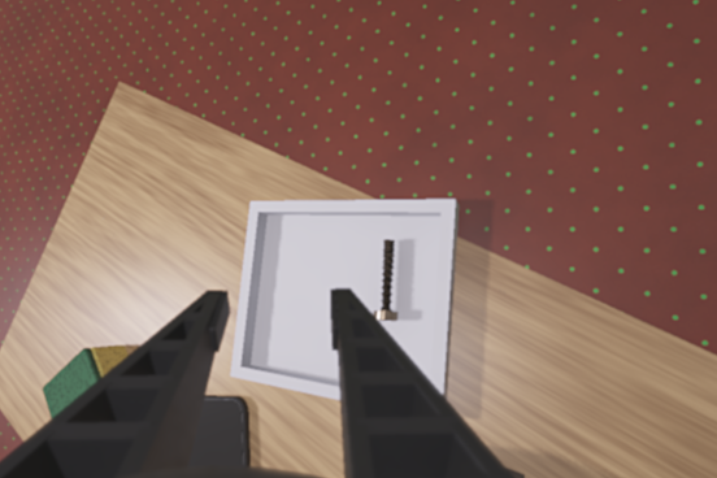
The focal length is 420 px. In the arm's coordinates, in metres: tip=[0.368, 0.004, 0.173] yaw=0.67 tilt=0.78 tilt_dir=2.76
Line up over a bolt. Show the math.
Bolt: pixel (387, 283)
Where the gripper would land, going straight down: (412, 305)
Gap right in the picture ≈ -0.013 m
Gap up in the picture ≈ 0.013 m
Picture right, in the arm's axes = (cos(yaw), sin(yaw)) = (cos(0.67), sin(0.67)) = (0.784, 0.621)
Picture up, in the arm's axes = (-sin(yaw), cos(yaw)) = (-0.621, 0.784)
Move = gap right × picture right + gap up × picture up = -0.013 × (0.784, 0.621) + 0.013 × (-0.621, 0.784) = (-0.018, 0.002) m
New position = tip + move = (0.368, 0.004) + (-0.018, 0.002) = (0.350, 0.006) m
Distance to move = √((-0.018)² + 0.002²) = 0.018 m
Lined up before the move (within 0.02 m)? 0.018 < 0.02, so yes
